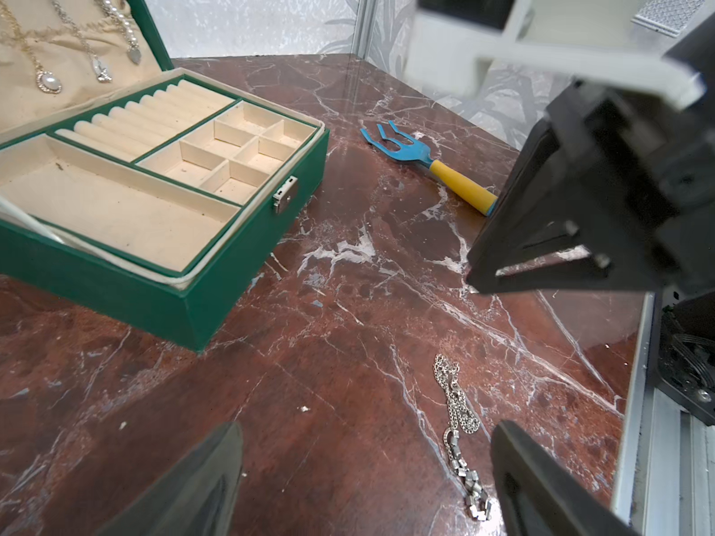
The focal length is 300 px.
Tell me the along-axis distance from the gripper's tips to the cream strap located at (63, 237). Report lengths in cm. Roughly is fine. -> 8cm
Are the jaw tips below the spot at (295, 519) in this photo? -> No
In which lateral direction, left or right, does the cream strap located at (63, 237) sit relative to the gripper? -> Left
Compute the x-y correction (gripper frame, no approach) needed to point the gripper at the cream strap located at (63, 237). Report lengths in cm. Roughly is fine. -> 16cm to the left, 3cm up
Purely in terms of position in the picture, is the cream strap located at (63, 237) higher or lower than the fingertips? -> Higher
